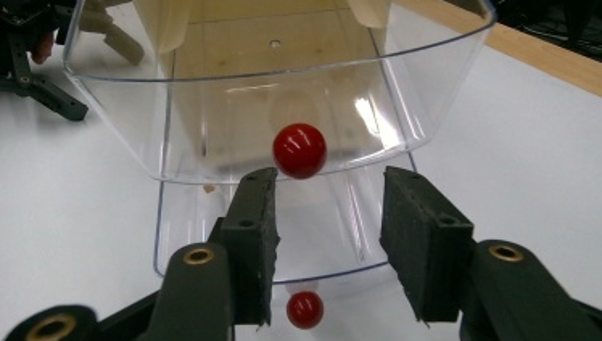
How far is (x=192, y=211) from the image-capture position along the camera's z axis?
0.24m

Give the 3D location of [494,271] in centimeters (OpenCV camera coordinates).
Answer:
(3.5, 1.8, 6.4)

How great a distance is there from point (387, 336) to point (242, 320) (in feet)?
0.43

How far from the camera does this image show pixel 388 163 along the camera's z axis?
0.856 ft

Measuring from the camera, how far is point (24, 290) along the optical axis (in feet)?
0.68

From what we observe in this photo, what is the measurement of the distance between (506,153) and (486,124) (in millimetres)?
34

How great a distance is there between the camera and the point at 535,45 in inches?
15.74

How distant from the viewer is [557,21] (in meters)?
1.76

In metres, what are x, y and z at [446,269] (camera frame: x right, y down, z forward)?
(0.031, 0.021, 0.075)

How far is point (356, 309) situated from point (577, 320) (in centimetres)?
14.9

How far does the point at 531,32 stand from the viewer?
5.589 feet

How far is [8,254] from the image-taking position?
224 mm

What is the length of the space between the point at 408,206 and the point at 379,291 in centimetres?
12.9

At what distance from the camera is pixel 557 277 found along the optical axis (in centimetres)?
19.9

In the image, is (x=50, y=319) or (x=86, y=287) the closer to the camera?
(x=50, y=319)

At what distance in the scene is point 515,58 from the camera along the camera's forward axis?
382mm

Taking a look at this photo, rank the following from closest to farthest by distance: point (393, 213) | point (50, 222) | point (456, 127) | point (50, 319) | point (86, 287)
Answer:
1. point (50, 319)
2. point (393, 213)
3. point (86, 287)
4. point (50, 222)
5. point (456, 127)

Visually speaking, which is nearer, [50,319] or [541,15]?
[50,319]

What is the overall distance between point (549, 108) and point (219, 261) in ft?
1.08

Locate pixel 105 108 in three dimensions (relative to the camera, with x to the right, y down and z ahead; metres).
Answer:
(-0.058, -0.018, 0.103)

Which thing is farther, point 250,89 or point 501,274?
point 250,89

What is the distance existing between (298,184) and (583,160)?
212 mm

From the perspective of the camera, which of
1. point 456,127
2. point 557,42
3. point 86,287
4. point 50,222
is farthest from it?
point 557,42
